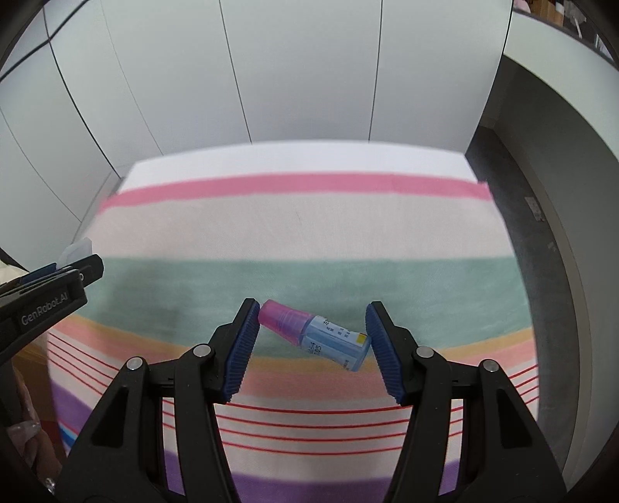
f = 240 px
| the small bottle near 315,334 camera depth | 4.2 inches. |
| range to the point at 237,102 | 28.2 inches. |
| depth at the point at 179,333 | 7.0 inches. |
